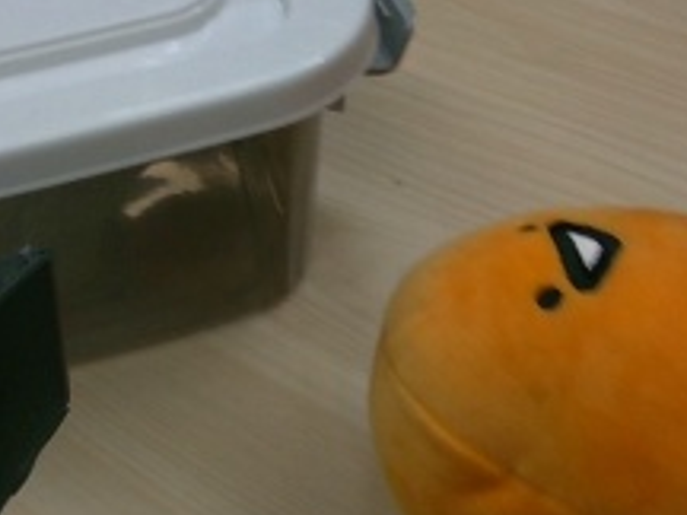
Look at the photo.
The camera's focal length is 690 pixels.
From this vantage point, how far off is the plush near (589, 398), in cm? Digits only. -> 14.9
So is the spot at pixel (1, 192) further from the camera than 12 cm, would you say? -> yes
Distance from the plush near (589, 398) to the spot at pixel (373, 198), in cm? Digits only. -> 17.9
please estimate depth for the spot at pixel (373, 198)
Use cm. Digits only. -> 31.4
